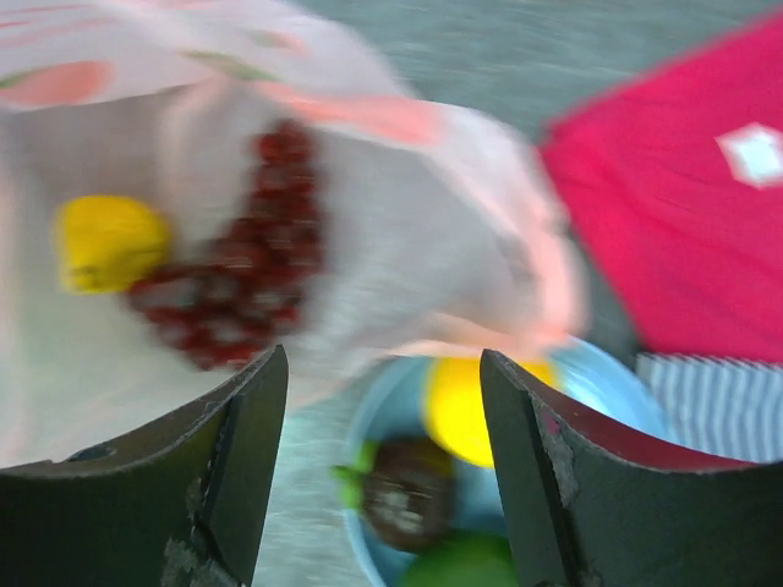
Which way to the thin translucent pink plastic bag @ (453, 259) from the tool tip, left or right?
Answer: right
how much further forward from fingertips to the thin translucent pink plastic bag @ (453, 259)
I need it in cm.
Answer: 14.6 cm
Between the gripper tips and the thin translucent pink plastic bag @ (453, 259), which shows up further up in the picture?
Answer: the thin translucent pink plastic bag @ (453, 259)
